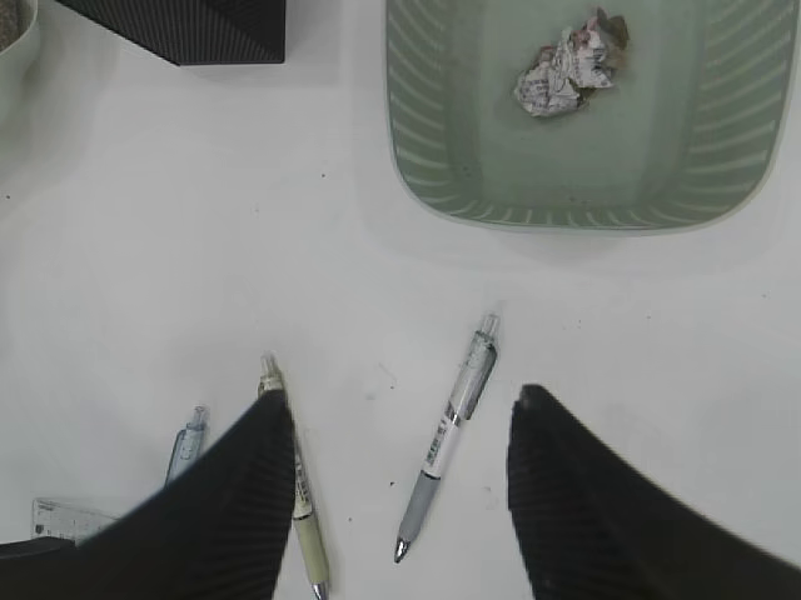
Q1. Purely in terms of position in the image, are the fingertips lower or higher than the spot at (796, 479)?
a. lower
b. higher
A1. b

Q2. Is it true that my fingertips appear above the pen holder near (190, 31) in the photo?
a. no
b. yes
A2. a

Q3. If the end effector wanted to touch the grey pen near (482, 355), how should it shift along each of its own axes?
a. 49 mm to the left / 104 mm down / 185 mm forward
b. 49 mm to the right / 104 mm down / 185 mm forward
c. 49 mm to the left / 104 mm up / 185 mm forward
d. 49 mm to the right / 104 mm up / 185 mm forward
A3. b

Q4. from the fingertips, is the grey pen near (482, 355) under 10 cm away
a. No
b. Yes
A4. a

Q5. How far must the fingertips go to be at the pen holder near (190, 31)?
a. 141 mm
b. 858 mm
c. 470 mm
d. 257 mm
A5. d

